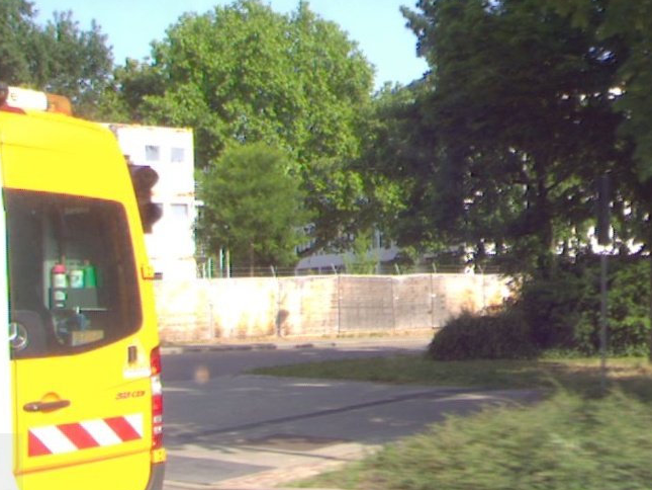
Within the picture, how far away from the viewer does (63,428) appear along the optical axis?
5.23m

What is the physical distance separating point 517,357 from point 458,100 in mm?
7160

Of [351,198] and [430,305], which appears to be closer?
[430,305]

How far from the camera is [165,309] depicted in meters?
5.80

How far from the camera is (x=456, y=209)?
23091mm

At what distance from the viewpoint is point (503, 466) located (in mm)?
7501

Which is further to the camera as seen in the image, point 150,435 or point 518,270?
point 518,270

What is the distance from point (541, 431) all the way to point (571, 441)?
0.25 meters

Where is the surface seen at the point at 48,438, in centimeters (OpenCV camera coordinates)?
(-133, 92, 513)

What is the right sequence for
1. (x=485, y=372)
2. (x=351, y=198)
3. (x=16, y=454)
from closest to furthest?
(x=16, y=454) < (x=485, y=372) < (x=351, y=198)

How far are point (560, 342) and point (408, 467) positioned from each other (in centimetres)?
1491

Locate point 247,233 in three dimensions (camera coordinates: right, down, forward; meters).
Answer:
(-2.71, -0.37, 37.08)

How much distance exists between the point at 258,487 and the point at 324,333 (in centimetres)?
2934

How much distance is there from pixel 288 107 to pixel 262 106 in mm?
2395

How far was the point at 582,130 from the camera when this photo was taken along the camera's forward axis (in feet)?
62.2

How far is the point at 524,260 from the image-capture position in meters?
25.7

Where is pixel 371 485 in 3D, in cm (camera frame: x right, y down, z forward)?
(38, 191, 818)

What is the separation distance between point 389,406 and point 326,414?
1.23 metres

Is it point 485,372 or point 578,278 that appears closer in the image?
point 485,372

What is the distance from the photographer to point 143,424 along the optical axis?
5.56m

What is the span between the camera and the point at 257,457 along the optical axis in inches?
412

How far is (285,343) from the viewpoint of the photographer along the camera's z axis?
115ft

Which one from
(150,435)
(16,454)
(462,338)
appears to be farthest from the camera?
(462,338)
